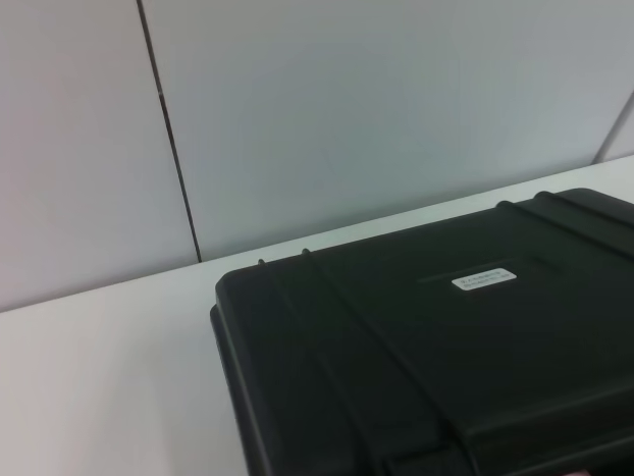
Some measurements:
Which of these is closer to the viewer: the surface at (x=100, y=470) or the surface at (x=562, y=124)?
Answer:
The surface at (x=100, y=470)
I need the actual distance from the surface at (x=525, y=67) to the surface at (x=562, y=124), not the on-screen one.
Answer:
12.5cm
If you stretched a string from the surface at (x=77, y=326) straight to the surface at (x=432, y=87), how long would it be?
Answer:
40.3cm
Can you tell how far the surface at (x=525, y=67) is from the camera?
Answer:
62.0cm
